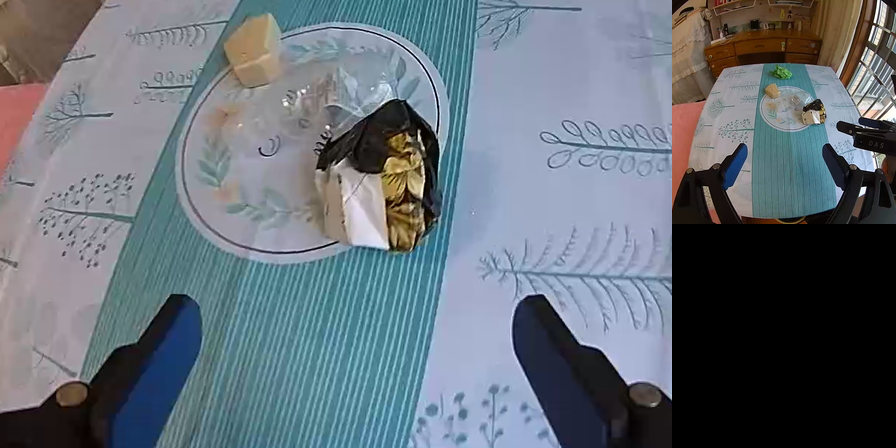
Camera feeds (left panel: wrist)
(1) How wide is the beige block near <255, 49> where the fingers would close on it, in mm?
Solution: 43 millimeters
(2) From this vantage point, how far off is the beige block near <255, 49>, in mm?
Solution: 338 millimeters
